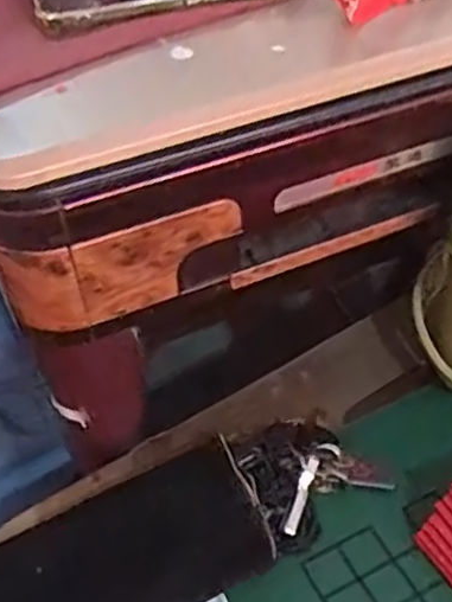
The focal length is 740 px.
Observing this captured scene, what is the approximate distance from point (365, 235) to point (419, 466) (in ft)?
0.591

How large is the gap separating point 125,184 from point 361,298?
26.7 cm

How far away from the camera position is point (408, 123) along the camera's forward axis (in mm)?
454

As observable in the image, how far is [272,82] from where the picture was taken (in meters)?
0.421

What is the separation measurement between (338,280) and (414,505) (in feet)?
0.585

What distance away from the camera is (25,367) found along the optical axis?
0.687 metres

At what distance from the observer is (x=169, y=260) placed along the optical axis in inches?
17.40

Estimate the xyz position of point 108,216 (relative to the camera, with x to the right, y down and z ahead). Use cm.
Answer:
(-6.2, -4.4, 40.2)

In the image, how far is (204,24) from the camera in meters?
0.446

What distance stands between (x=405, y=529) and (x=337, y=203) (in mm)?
235

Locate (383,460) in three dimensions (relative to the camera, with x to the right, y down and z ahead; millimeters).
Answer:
(119, 121, 549)

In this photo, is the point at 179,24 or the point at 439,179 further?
the point at 439,179

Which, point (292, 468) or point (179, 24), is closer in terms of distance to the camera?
point (179, 24)

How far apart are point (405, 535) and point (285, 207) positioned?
9.70 inches

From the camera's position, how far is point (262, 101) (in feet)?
1.370

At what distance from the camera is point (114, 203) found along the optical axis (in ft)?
1.307

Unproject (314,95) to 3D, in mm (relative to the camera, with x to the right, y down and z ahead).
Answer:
(50, -114, 425)

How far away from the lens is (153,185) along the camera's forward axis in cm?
40.2

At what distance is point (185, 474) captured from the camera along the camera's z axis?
1.701ft

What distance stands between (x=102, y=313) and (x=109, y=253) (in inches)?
1.79
